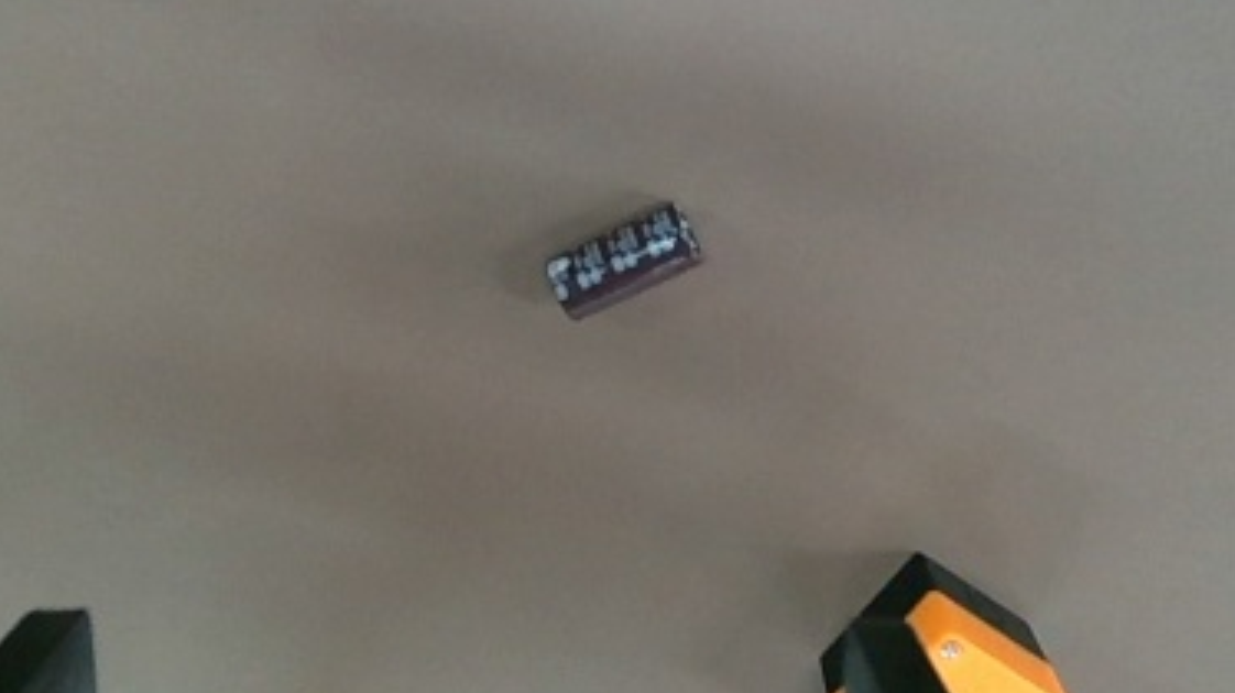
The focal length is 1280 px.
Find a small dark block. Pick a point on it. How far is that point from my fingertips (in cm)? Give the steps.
Where the fingertips would meet: at (482, 651), depth ≈ 16.4 cm
Small dark block: at (629, 262), depth ≈ 53.7 cm
Forward = object depth - fingertip depth = 53.7 - 16.4 = 37.3 cm
Right of the fingertips ≈ 3.7 cm
Down from the fingertips ≈ -2.8 cm
Straight-line distance = √(forward² + right² + down²) = √(37.3² + 3.7² + (-2.8)²) = 37.6 cm
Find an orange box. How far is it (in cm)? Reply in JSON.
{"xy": [988, 688], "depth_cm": 54.1}
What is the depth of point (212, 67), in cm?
54.9
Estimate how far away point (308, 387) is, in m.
0.589
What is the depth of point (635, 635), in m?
0.616
